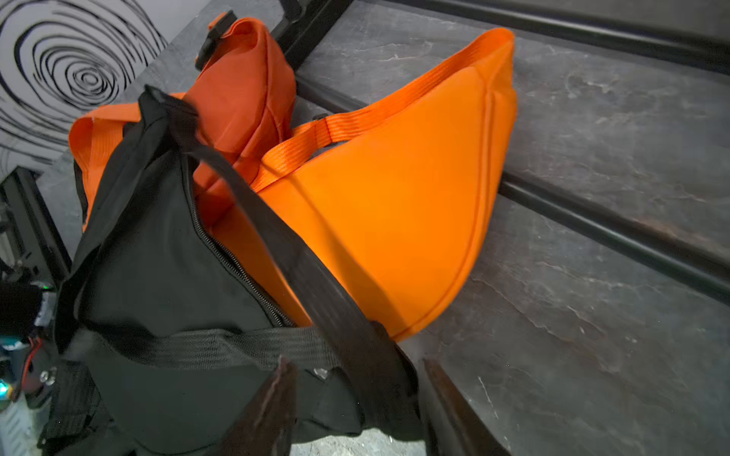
distance, fingertips to the orange bag seen at column 386, row 205: 109mm
the black buckle seen at column 229, row 18 up/down offset (gripper frame): Up: 152mm
fingertip plane to the black buckle seen at column 229, row 18: 269mm
the strap seen at column 340, row 127 alignment move from the gripper's centerline: Left: 19mm and up: 57mm
side offset from the gripper to the black buckle seen at column 229, row 18: Left: 138mm
the strap seen at column 340, row 127 approach-axis distance ahead of gripper: 211mm
